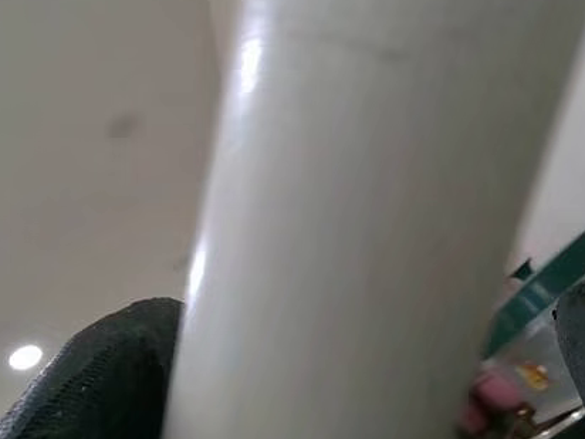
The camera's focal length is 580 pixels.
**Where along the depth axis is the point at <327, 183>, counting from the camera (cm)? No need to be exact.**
6 cm

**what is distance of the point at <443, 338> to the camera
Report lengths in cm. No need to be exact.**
6 cm

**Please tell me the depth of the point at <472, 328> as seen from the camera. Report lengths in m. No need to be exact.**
0.07 m

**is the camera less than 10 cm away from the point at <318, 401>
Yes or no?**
yes

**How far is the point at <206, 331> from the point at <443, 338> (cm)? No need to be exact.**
3 cm

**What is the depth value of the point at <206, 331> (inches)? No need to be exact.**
3 in

